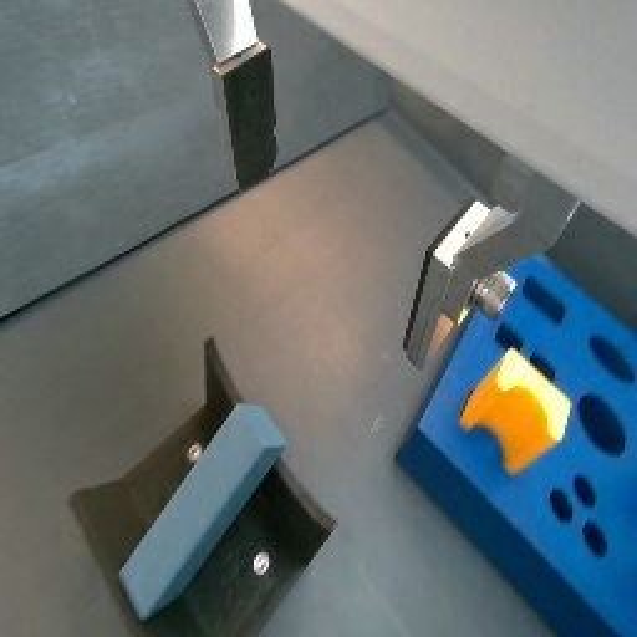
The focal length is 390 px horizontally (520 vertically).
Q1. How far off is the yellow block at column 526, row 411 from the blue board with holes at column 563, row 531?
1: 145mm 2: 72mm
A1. 2

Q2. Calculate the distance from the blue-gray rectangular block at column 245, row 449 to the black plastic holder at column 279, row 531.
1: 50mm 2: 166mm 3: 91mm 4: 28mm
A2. 3

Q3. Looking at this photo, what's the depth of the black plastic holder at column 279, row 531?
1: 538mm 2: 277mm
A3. 2

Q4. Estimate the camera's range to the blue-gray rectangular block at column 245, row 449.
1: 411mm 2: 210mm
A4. 2

